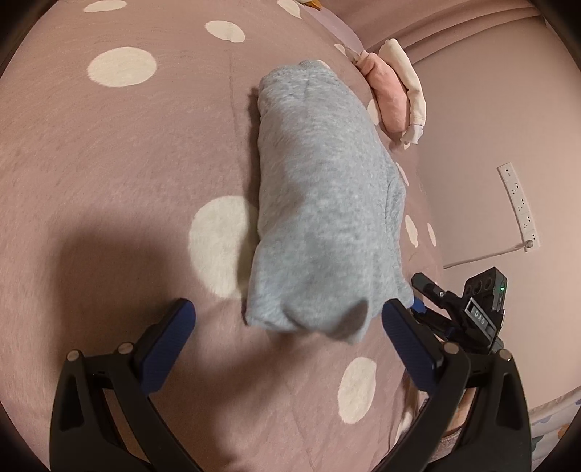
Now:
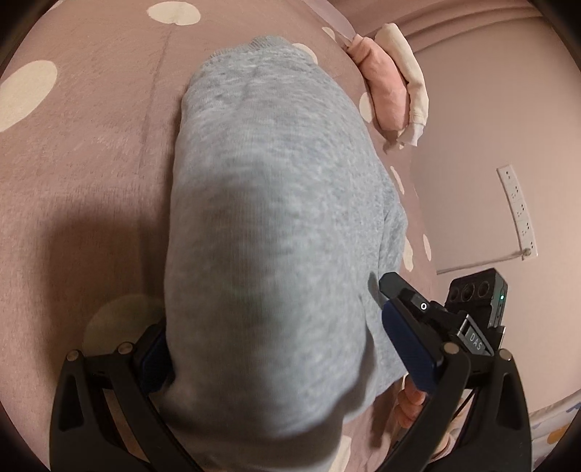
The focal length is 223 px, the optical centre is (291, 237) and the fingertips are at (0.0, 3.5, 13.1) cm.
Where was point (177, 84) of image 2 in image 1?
[246, 86]
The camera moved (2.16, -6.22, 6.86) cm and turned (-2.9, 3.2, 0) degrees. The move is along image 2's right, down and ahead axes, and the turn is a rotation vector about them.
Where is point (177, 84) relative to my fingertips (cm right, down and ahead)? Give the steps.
In image 1: (246, 86)
Lens distortion: too large to triangulate
Estimated depth: about 11.9 cm
Right of the camera: about -8.3 cm
Down from the camera: about -11.3 cm
Offset = (right, down, depth) - fingertips = (-8.3, -11.3, 11.9) - (0.0, 3.5, 13.1) = (-8.3, -14.8, -1.2) cm
Between the fingers? no
